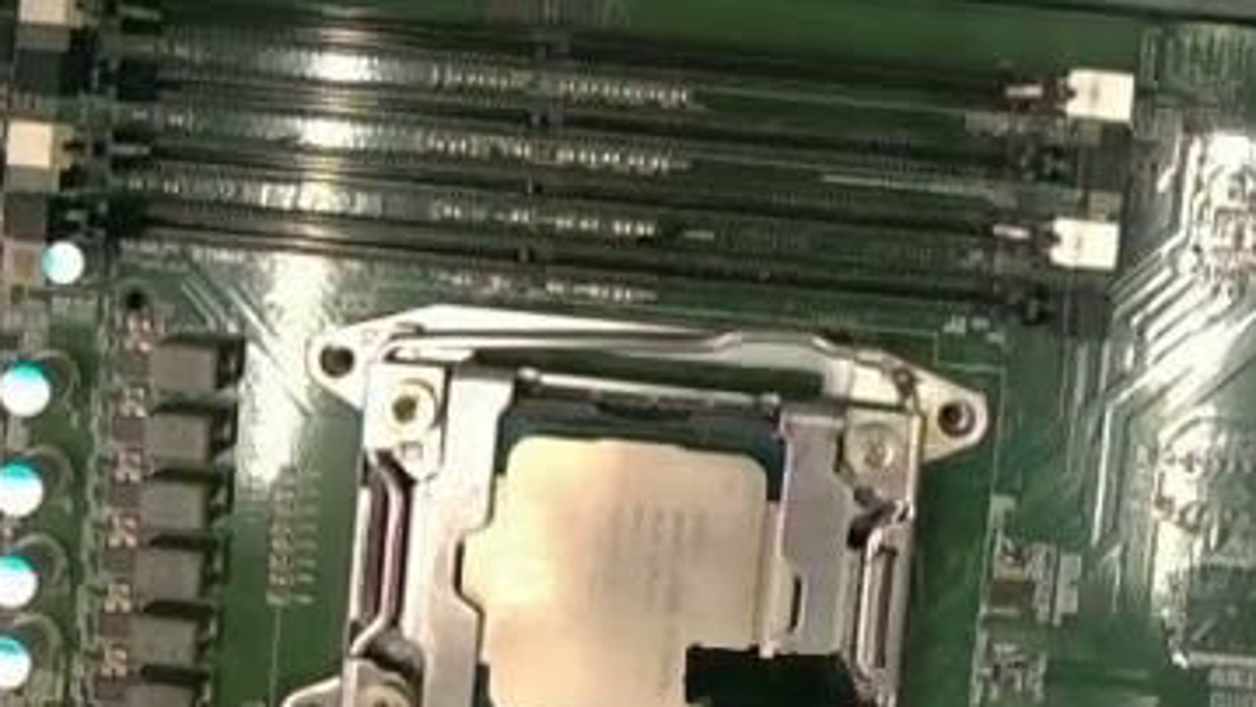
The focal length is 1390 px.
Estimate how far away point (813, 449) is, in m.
0.21
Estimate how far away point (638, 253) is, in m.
0.21
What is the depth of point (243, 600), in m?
0.21
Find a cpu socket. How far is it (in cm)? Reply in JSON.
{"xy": [596, 498], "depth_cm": 20.6}
